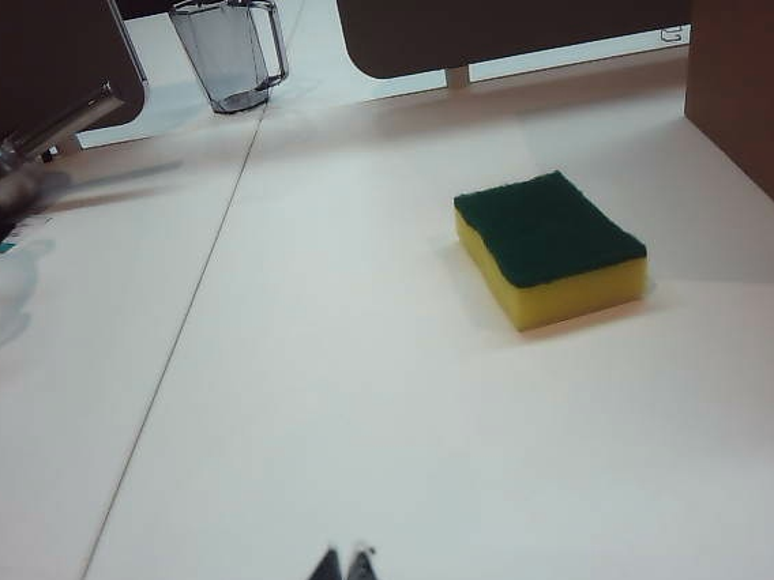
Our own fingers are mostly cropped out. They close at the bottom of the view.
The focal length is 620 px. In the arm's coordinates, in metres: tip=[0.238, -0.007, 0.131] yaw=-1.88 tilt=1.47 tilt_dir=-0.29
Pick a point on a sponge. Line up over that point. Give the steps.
Sponge: at (553, 248)
Where the gripper would land: below the image
Offset right in the image ~ 0.070 m
Offset up in the image ~ 0.228 m
Image right, in the arm's axes = (cos(yaw), sin(yaw)) = (cos(-1.88), sin(-1.88)) = (-0.304, -0.953)
Image up, in the arm's axes = (-sin(yaw), cos(yaw)) = (0.953, -0.304)
Move = offset right * image right + offset up * image up = 0.070 * (-0.304, -0.953) + 0.228 * (0.953, -0.304) = (0.196, -0.136) m
New position = tip + move = (0.238, -0.007) + (0.196, -0.136) = (0.434, -0.143) m
Distance to move = sqrt(0.196**2 + (-0.136)**2) = 0.239 m
Lined up before moving (within 0.02 m)? 0.239 >= 0.02, so no
